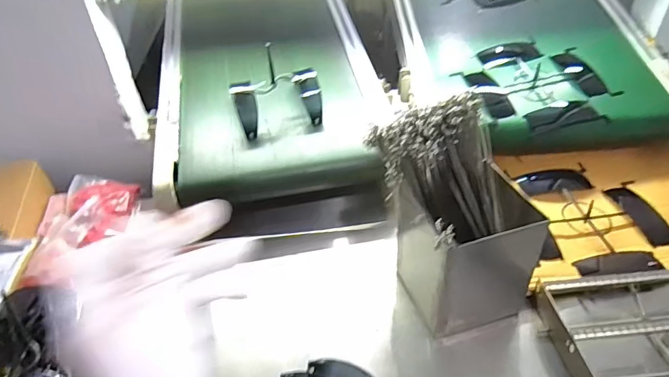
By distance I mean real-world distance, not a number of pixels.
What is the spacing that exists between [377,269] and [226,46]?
0.684 meters

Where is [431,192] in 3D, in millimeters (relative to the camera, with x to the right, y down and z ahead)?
(129, 6, 589)

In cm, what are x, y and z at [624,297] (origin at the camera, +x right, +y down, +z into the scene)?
(47.2, 17.6, 72.2)

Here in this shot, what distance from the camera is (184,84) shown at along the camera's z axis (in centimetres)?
102.1

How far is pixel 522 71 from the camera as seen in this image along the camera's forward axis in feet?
3.340

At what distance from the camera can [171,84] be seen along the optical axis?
102.2 centimetres

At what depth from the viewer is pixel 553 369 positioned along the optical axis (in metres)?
0.674

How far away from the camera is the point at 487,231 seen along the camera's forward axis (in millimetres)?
675

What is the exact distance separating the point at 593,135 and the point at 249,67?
0.773 m

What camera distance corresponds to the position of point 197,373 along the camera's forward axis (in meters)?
0.276

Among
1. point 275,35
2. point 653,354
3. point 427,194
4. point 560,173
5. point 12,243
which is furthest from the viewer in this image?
point 275,35

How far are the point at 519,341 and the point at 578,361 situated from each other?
0.117 m

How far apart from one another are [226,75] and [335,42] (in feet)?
0.939

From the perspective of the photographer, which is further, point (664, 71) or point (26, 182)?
point (664, 71)

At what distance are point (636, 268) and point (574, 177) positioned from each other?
0.795ft

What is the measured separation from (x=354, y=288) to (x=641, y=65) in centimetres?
86.9

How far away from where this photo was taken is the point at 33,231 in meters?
0.843

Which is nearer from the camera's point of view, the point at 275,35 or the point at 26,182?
the point at 26,182

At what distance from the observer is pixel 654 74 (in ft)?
3.326

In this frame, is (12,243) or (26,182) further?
(26,182)

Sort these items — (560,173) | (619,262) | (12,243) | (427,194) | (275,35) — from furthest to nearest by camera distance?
(275,35) → (560,173) → (619,262) → (12,243) → (427,194)

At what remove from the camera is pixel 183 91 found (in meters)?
1.007

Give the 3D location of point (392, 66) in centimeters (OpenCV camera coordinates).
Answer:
(15.1, -31.6, 114.9)
